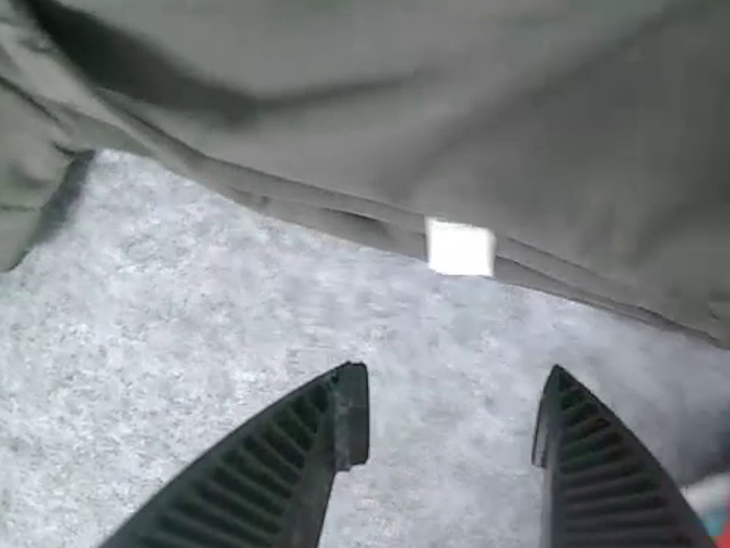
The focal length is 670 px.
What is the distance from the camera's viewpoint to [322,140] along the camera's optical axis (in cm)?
17.2

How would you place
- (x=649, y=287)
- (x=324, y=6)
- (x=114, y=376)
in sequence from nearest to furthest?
(x=324, y=6)
(x=649, y=287)
(x=114, y=376)

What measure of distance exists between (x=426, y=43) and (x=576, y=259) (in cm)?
7.0

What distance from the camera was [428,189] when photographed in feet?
0.578

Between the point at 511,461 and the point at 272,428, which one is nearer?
the point at 272,428

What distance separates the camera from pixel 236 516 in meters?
0.091

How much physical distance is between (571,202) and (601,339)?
0.151 ft

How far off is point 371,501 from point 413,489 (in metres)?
0.015

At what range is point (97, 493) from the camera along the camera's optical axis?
23.6 cm

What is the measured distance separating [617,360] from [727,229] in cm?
4.9

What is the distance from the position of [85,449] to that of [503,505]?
14.0 centimetres

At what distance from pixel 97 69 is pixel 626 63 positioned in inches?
5.13

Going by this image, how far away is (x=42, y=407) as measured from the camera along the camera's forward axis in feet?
0.729

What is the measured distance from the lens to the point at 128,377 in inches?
8.45

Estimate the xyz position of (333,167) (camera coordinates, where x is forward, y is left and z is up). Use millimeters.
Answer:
(175, 8, 28)

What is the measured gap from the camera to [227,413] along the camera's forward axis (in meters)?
0.217

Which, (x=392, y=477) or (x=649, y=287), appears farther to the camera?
(x=392, y=477)

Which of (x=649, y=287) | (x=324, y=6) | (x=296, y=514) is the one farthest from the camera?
(x=649, y=287)

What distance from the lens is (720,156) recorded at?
0.169 metres

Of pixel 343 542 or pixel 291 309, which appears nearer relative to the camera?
pixel 291 309

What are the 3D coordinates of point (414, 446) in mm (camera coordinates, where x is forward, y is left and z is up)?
(217, -16, -56)

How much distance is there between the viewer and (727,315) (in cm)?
18.7

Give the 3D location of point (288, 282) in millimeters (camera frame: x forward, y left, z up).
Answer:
(196, 22, -3)
